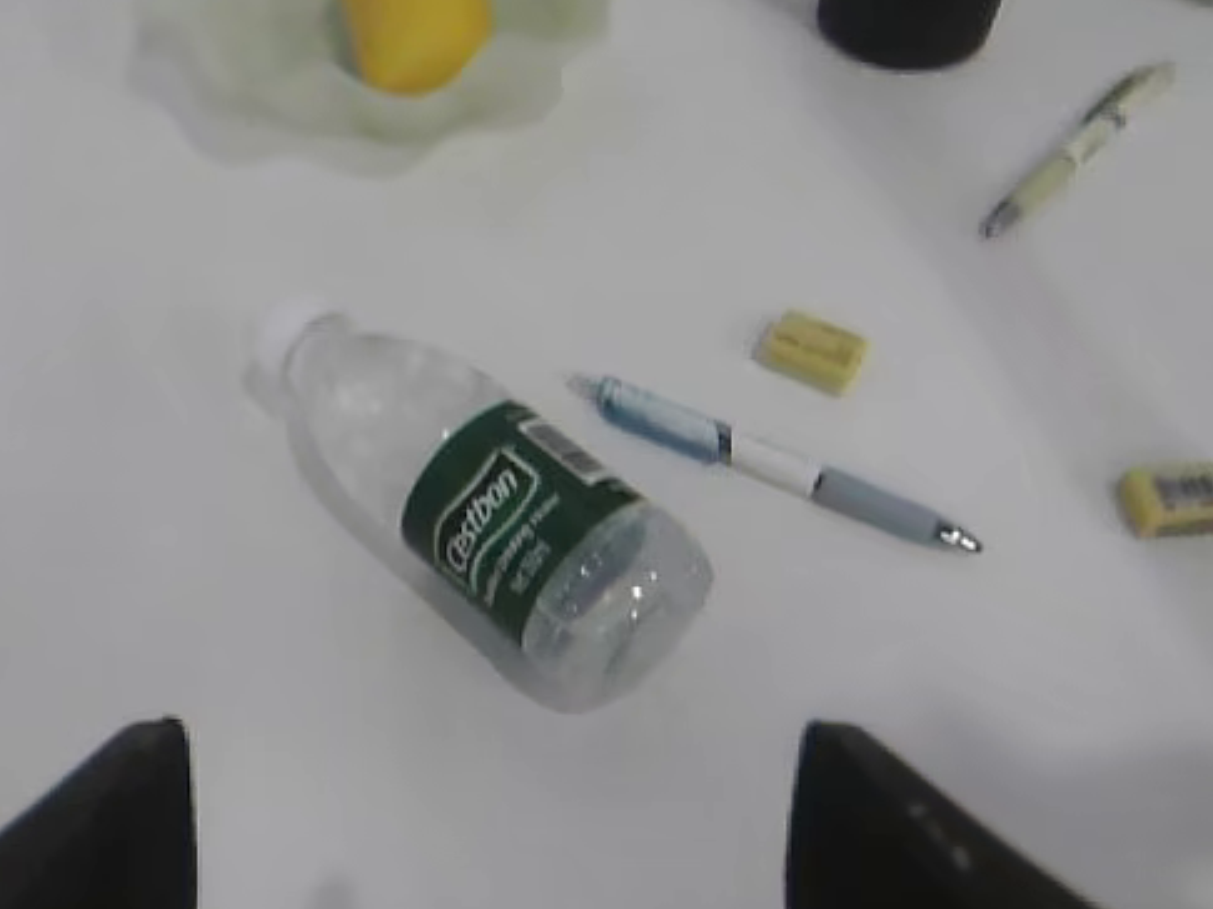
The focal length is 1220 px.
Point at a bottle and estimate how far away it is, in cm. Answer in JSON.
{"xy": [575, 565], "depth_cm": 34.3}
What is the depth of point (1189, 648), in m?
0.380
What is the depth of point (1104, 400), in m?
0.437
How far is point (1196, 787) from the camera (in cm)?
35.4
